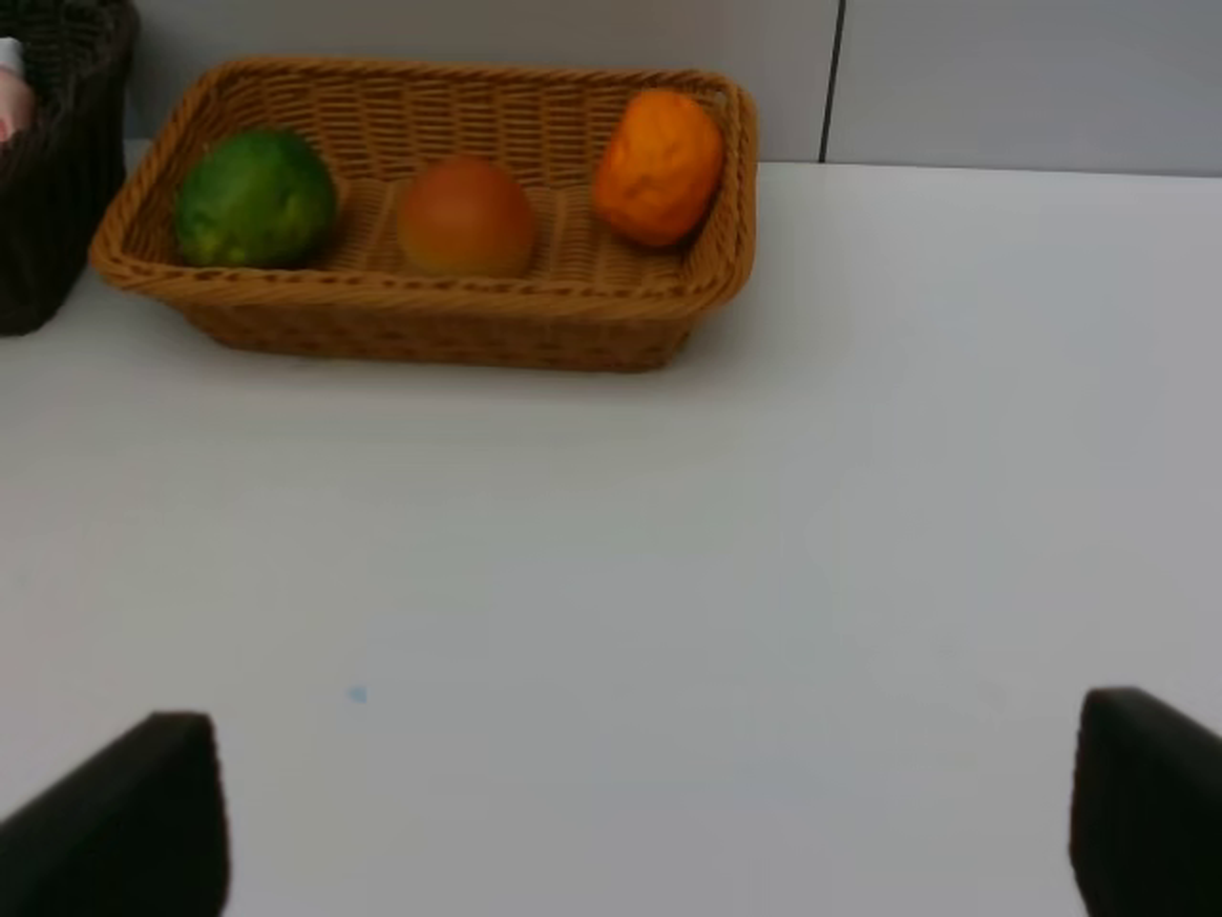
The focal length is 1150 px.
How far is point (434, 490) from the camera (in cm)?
50.9
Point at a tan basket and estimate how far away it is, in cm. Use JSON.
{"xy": [442, 321], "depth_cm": 52.1}
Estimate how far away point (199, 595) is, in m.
0.471
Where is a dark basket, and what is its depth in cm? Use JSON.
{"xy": [60, 213], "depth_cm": 57.4}
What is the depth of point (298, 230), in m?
0.571
